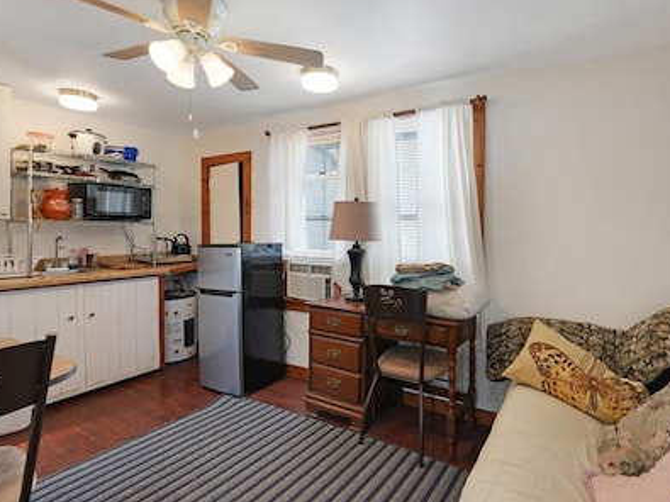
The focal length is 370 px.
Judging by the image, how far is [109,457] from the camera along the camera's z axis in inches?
88.6

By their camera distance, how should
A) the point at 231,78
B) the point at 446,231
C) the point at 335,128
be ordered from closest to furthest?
the point at 231,78 → the point at 446,231 → the point at 335,128

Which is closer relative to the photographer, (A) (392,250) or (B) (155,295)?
(A) (392,250)

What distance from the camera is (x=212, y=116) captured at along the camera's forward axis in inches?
137

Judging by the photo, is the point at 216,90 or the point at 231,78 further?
the point at 216,90

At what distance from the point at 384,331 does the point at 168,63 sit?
1805 mm

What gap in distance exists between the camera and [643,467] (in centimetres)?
120

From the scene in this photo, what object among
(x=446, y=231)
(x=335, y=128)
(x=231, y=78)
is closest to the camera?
(x=231, y=78)

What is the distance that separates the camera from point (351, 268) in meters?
2.73

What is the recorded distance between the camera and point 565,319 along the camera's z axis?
2.16 meters

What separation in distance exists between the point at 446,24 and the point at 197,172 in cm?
321

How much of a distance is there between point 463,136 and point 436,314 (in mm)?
1213

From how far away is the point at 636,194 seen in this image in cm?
193

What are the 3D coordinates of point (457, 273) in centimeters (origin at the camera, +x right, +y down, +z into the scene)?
(87, 15, 247)

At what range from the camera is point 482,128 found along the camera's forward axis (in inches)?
93.1

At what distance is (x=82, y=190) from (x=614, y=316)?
166 inches

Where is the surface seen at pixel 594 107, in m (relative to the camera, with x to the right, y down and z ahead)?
(1.58, -0.87, 2.03)

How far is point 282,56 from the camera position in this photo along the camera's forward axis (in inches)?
63.4

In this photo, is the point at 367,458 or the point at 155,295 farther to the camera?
the point at 155,295

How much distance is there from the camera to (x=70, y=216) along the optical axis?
130 inches

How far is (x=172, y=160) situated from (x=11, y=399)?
3.53m

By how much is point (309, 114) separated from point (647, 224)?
2605mm

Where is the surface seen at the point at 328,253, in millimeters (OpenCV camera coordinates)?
(-23, 13, 3191)
